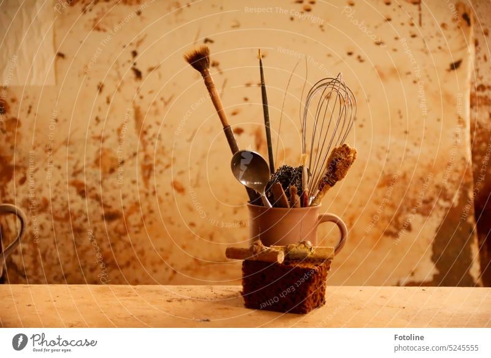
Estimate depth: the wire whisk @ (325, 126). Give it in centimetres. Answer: 120.5 cm
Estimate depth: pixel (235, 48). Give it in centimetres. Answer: 119.1 cm
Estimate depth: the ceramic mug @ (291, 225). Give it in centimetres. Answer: 90.2 cm
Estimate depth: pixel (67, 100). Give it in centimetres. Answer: 119.3 cm
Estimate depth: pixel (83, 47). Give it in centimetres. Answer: 118.2 cm
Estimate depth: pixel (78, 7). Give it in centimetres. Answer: 117.5 cm
